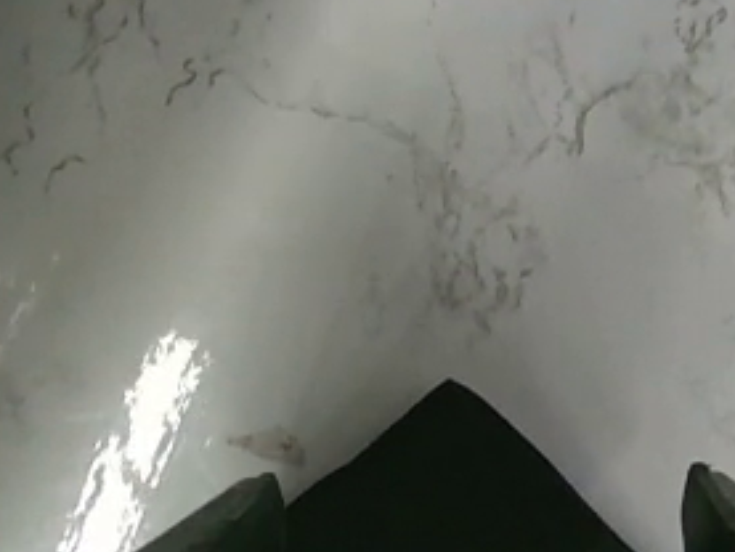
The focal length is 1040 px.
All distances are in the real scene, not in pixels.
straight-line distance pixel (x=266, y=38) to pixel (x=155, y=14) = 0.6 inches
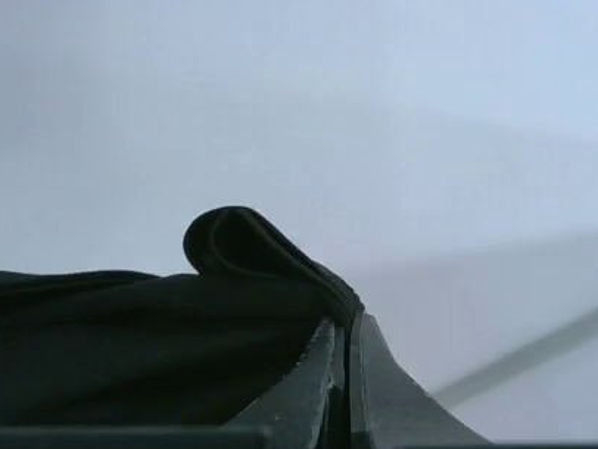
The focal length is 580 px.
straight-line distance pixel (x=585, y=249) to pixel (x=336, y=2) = 19.5 inches
